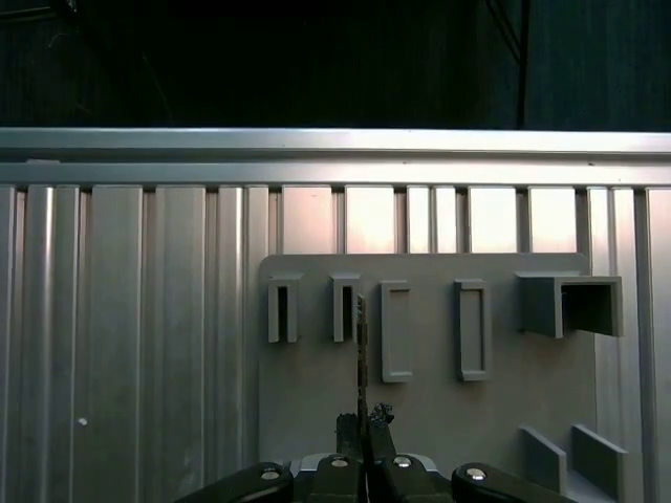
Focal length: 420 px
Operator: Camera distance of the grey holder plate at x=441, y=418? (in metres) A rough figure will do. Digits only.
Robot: 0.25
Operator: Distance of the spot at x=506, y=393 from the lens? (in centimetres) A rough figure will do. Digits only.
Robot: 25
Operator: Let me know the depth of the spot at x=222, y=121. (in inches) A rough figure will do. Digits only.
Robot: 44
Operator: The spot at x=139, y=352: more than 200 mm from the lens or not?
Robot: Yes
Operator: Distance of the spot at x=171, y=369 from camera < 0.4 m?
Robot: Yes
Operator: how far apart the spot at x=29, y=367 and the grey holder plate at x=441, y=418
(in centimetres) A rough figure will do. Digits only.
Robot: 25
